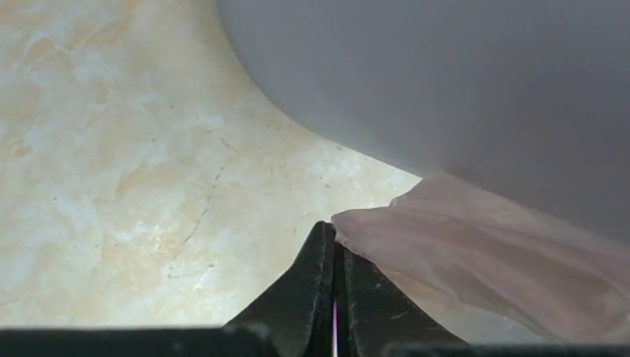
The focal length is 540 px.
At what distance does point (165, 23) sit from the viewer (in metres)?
0.26

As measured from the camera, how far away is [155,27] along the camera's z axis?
25.5 cm

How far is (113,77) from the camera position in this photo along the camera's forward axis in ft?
0.82

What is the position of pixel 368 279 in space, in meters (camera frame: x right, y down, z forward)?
(0.010, 0.019, 0.105)

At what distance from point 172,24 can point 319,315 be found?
0.21 metres

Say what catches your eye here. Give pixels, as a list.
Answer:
- bin wall [570,26]
- bag [570,275]

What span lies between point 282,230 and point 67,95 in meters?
0.13

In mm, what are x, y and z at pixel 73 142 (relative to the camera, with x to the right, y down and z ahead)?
(-110, -17, 250)

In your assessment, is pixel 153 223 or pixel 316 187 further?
pixel 316 187

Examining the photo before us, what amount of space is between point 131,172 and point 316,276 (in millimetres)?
181

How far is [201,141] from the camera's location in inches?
10.73

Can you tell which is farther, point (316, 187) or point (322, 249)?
point (316, 187)

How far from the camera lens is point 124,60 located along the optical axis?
0.828 ft

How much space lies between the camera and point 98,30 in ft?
0.81

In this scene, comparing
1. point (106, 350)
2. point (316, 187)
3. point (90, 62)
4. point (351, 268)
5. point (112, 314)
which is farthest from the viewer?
point (316, 187)

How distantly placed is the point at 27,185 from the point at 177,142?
68 mm

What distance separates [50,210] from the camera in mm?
251

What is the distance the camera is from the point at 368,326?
8.2cm
